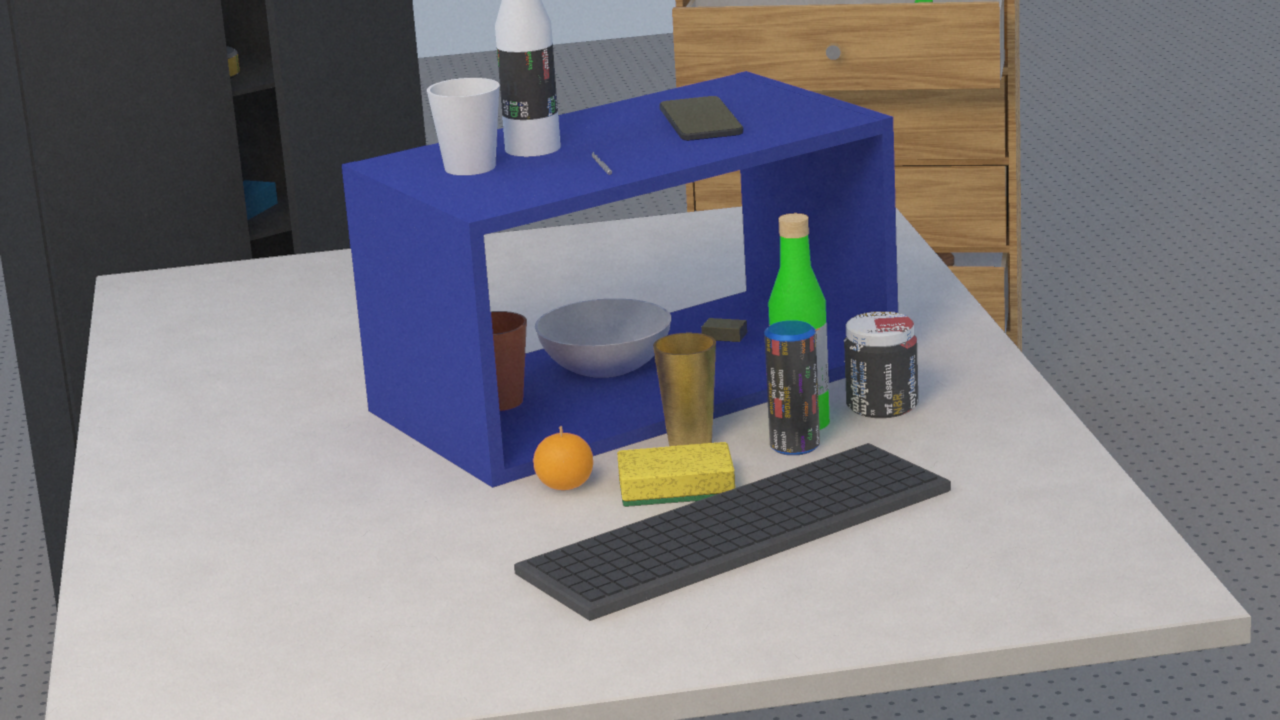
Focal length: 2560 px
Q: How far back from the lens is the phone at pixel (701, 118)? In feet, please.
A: 9.2 ft.
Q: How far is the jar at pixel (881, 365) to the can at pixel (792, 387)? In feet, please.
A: 0.4 ft.
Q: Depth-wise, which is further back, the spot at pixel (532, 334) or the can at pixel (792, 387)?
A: The spot at pixel (532, 334).
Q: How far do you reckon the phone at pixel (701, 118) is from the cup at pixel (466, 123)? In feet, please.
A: 0.9 ft.
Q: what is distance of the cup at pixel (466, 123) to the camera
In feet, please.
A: 8.8 ft.
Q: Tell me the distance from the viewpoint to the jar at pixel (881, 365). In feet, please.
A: 8.9 ft.
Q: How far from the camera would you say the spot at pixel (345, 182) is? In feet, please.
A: 9.1 ft.
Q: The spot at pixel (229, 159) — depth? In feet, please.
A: 11.7 ft.
